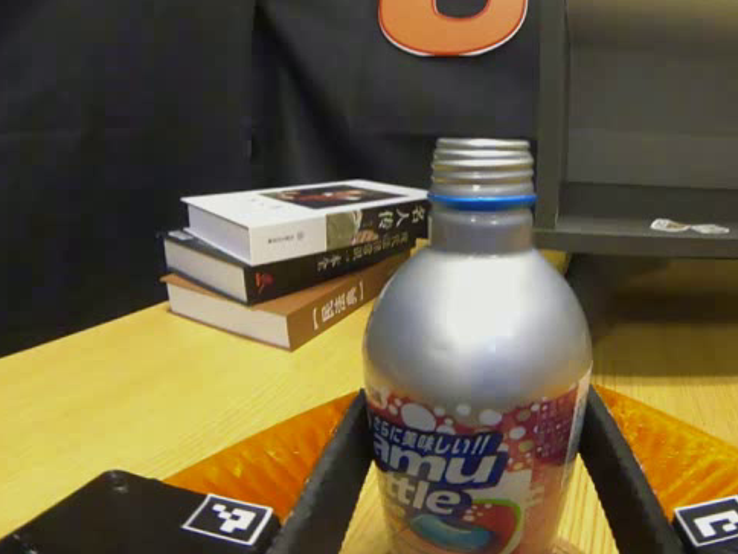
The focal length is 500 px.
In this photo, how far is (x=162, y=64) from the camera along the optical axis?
69.6 cm

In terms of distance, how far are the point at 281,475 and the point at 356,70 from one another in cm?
78.6

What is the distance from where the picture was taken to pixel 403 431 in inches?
4.75

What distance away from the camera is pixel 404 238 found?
0.53m

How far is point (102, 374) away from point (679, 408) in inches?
17.32

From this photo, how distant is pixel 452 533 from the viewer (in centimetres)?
12.7

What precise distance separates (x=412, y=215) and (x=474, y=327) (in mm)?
414

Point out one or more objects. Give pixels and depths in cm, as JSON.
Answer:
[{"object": "bottle", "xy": [476, 391], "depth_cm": 10.7}]

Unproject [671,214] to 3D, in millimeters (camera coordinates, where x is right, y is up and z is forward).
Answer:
(246, 51, 341)

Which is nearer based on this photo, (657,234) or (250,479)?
(250,479)

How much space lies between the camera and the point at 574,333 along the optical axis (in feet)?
0.38

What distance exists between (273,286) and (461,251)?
33.6 centimetres

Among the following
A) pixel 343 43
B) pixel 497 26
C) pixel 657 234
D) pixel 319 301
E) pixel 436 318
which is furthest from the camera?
pixel 343 43

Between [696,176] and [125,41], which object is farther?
[125,41]

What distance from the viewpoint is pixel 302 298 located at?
443 millimetres

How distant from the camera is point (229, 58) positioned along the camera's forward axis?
76.7 centimetres

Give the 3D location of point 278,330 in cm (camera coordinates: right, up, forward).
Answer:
(-7.9, -5.4, 41.8)

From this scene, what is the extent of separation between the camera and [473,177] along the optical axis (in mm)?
111
